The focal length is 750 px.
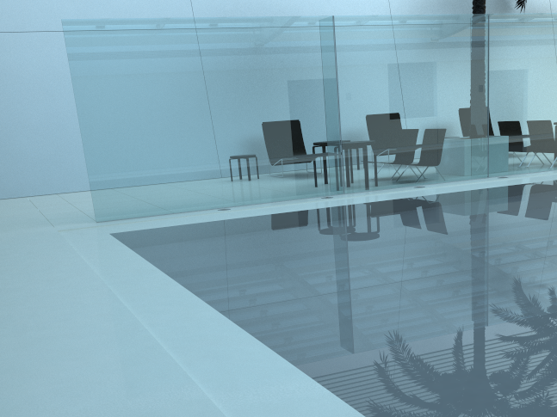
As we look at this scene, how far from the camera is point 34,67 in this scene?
17.1 m

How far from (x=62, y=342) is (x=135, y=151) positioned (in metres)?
6.68

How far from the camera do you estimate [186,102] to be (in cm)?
1157

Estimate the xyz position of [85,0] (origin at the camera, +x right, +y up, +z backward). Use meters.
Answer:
(-4.00, 4.23, -17.61)

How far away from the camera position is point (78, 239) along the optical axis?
9.82 m

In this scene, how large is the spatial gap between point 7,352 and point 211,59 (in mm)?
7530

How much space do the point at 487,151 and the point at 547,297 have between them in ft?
28.3

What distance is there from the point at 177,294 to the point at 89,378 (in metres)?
2.15

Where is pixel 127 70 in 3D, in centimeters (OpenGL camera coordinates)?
(-205, 182, -1126)

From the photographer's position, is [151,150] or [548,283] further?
[151,150]

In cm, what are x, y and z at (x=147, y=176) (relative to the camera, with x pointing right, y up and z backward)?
(-188, 42, -1144)

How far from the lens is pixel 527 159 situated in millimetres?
13797

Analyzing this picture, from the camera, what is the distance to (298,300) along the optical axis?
572 cm

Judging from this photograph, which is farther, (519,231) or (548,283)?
(519,231)

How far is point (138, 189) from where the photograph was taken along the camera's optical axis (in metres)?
11.4

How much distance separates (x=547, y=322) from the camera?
4.58 m

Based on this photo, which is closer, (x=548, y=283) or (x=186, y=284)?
(x=548, y=283)

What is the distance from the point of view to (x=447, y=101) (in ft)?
43.0

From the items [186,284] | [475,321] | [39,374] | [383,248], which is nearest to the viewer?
[39,374]

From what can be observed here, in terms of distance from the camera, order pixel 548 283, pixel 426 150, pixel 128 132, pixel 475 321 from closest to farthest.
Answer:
pixel 475 321 → pixel 548 283 → pixel 128 132 → pixel 426 150

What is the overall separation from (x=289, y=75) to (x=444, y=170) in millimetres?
3172

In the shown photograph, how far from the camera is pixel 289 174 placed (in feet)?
40.0

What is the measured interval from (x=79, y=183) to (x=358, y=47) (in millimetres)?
7382
